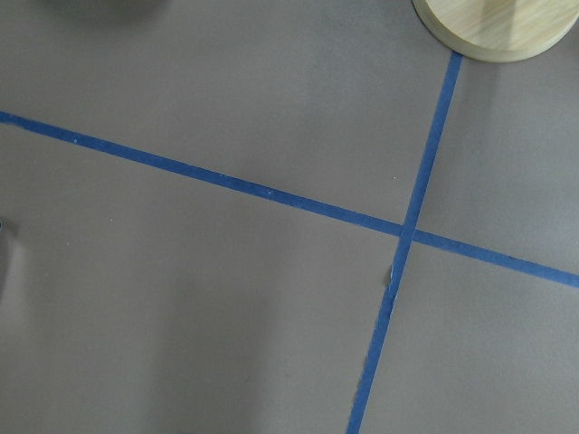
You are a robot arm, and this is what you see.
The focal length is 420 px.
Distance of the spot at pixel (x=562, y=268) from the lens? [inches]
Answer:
Maybe 14 inches.
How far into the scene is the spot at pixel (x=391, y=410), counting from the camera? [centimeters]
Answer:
Close to 34 centimeters.
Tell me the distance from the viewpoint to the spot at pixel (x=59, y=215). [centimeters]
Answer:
Roughly 35 centimeters.
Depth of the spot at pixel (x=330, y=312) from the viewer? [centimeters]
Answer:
Looks like 34 centimeters.
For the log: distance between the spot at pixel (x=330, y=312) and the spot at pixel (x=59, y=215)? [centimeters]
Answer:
24 centimeters or so.
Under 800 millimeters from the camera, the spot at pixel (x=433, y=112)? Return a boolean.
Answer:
true
